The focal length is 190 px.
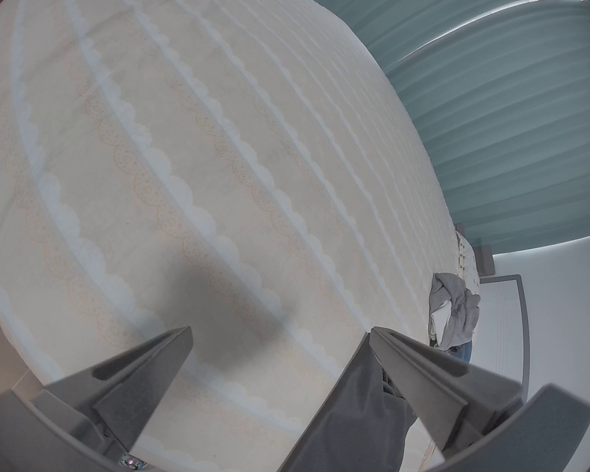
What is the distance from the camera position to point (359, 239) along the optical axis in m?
0.269

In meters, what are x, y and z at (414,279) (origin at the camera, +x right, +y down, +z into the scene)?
(0.270, 0.097, 0.397)

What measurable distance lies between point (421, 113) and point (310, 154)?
1.427 meters

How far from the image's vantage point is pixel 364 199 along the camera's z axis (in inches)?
11.79

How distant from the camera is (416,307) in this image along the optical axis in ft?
1.282

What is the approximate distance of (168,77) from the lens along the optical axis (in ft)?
0.424

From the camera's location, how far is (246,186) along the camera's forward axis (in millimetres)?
167

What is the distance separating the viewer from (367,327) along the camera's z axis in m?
0.252

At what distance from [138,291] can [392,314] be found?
1.161 ft

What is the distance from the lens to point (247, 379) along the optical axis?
0.134m

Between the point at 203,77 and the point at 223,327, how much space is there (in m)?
0.238

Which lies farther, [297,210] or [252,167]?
[297,210]

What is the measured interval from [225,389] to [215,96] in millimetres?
265

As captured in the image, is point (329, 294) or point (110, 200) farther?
point (329, 294)

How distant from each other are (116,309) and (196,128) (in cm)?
15.4

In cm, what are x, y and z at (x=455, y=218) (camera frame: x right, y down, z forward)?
(136.0, -15.0, 137.7)

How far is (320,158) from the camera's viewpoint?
0.246 metres

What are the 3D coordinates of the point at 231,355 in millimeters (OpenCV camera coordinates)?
(-48, 93, 130)

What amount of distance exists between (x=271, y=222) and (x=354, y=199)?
0.154 meters

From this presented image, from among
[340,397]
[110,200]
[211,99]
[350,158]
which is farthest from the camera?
[350,158]

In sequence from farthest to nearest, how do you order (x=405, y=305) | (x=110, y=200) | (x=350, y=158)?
(x=405, y=305) > (x=350, y=158) > (x=110, y=200)

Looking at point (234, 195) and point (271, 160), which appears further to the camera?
point (271, 160)

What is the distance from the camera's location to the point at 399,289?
337 mm
